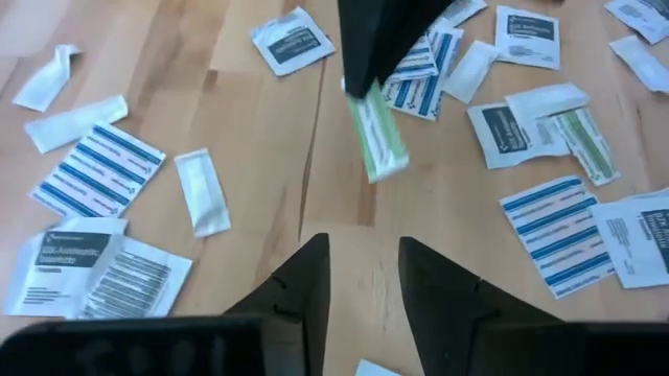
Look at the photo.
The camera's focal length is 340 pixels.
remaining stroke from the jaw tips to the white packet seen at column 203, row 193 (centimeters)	10.1
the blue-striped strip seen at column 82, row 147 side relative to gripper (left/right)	left
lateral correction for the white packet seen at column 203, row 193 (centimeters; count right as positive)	-9.4
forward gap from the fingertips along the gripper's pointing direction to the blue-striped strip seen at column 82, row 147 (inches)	4.8
